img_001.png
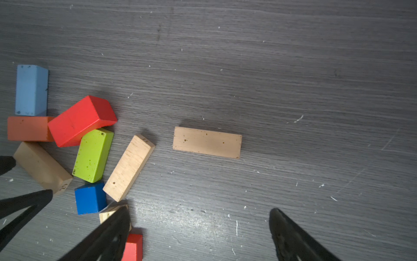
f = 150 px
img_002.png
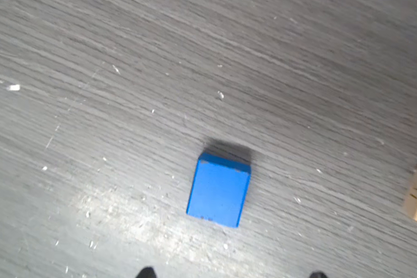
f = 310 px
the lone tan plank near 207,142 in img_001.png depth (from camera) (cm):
15.7
